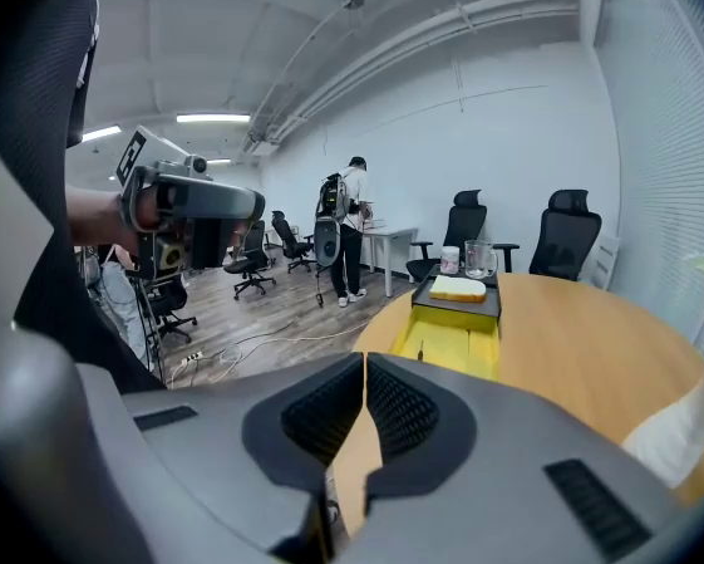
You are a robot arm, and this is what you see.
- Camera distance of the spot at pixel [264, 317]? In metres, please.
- About 2.01 m.
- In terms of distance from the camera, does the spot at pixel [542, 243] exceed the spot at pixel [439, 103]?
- No.
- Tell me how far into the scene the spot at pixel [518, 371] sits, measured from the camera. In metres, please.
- About 0.26 m.
